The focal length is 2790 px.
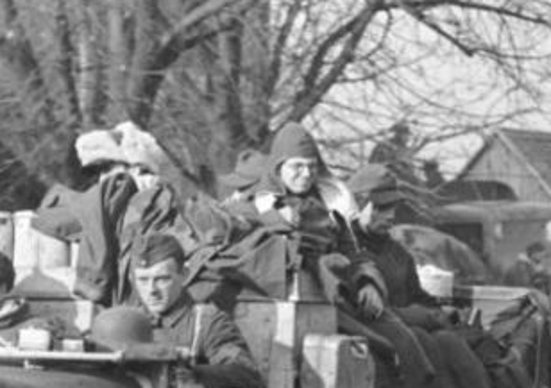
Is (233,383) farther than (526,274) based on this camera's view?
No

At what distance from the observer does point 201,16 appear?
806 inches

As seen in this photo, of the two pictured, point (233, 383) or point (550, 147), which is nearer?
point (233, 383)

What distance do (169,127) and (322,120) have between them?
119 centimetres

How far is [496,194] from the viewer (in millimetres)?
38645

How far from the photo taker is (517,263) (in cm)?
3246

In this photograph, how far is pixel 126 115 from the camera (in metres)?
20.7

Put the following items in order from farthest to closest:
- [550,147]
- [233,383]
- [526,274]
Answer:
[550,147], [526,274], [233,383]

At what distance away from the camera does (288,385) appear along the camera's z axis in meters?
10.8

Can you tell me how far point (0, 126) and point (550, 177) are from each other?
1586 inches

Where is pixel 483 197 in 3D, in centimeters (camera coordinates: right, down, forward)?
(273, 5, 3658)

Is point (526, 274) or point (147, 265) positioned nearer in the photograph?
point (147, 265)

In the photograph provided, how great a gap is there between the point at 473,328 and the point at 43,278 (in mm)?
2184

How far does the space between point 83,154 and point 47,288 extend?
647 millimetres

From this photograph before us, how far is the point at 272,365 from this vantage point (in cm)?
1086

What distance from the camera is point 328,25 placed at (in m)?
21.4

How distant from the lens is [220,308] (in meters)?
10.8

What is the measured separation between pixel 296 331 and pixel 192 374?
2.55 feet

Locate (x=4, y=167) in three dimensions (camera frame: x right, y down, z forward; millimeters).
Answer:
(-2222, -219, 22966)

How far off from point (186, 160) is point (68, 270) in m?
9.88

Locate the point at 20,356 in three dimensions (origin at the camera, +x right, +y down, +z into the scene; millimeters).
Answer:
(-906, 578, 9921)

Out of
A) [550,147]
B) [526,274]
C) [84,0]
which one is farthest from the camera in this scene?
[550,147]

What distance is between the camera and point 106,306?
11.0m
